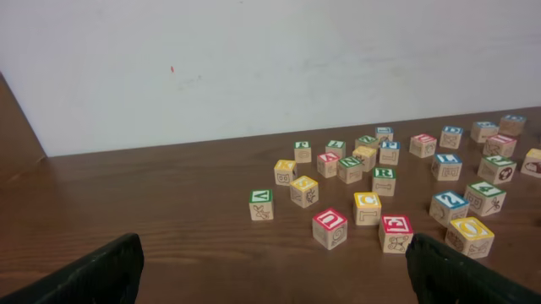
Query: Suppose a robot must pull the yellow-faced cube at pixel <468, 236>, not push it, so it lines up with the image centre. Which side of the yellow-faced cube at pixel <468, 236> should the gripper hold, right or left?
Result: left
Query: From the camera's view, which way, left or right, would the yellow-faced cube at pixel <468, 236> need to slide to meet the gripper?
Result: left
